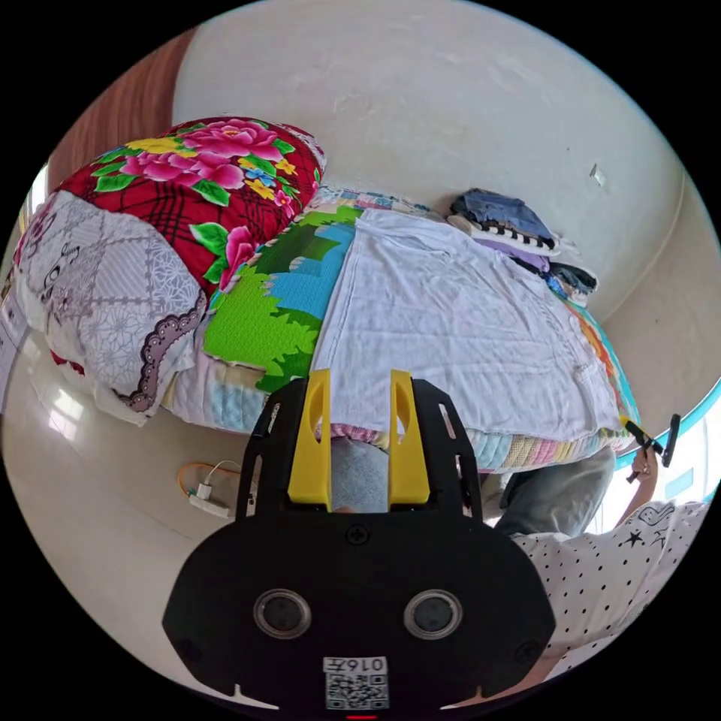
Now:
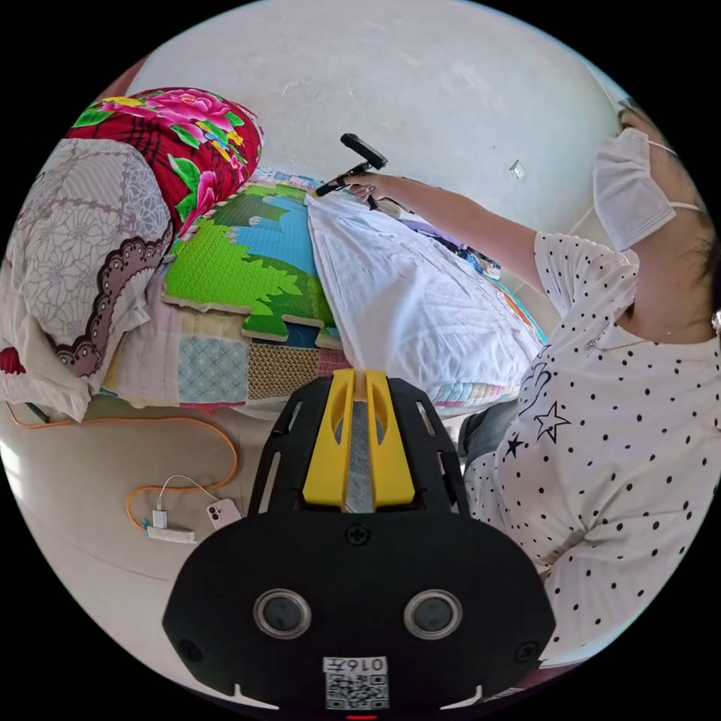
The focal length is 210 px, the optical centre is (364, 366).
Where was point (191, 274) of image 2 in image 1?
[225, 330]
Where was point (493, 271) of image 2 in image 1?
[579, 297]
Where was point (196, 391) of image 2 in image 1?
[227, 423]
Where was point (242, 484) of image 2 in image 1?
hidden
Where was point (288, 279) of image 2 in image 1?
[307, 335]
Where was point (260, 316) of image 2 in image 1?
[272, 377]
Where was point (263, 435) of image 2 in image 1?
hidden
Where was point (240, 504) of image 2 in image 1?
hidden
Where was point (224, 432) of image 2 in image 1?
hidden
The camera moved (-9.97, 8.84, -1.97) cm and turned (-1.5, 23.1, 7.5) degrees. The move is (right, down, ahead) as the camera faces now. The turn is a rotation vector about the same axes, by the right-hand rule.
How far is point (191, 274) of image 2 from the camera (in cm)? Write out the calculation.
Match in image 1: (225, 330)
Lens distortion: too large to triangulate
Estimated depth: about 19.3 cm
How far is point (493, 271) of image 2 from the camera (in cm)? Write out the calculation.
Match in image 1: (579, 297)
Lens distortion: too large to triangulate
Estimated depth: about 108.4 cm
